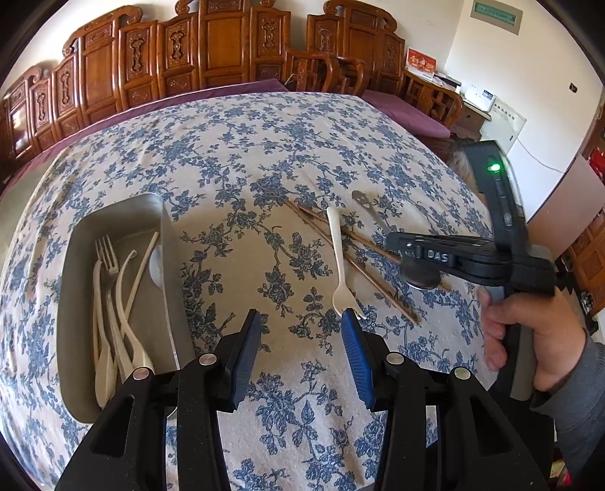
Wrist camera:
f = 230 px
What's the depth to pixel x=184, y=101? Round it.
76 cm.

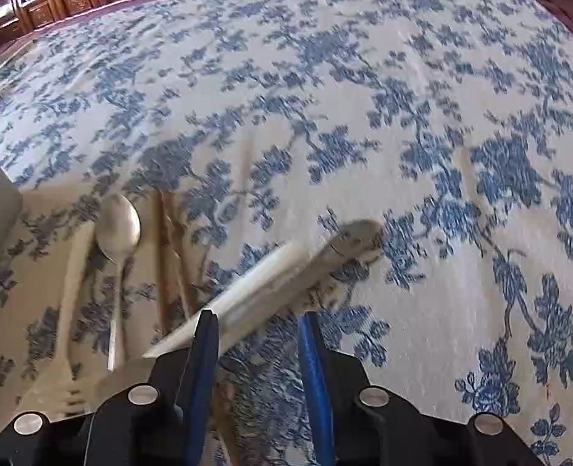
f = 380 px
What's the depth to pixel x=509, y=324? Round it.
15 cm.

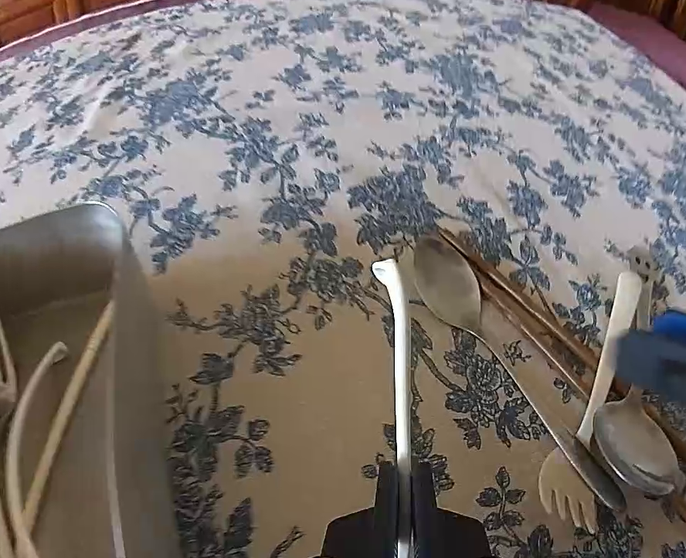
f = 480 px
What's the depth to pixel x=181, y=305? Round it.
21 cm.

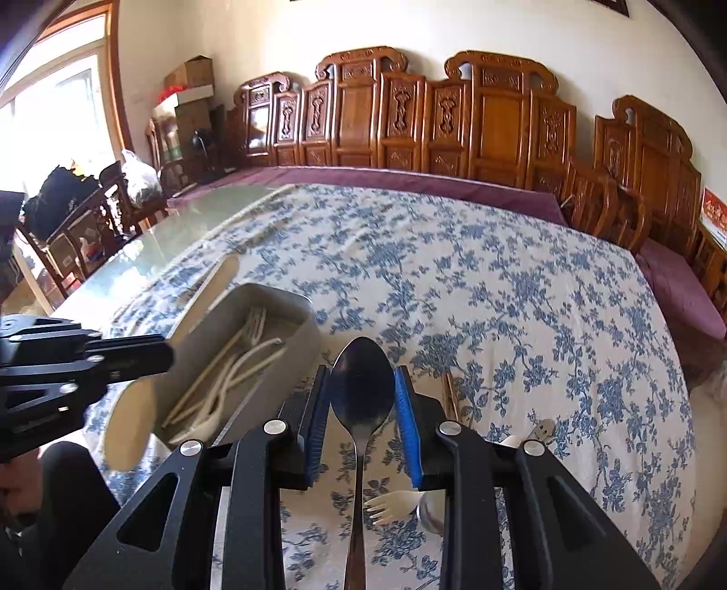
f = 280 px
What's the depth to pixel x=136, y=229? Round it.
109 cm.

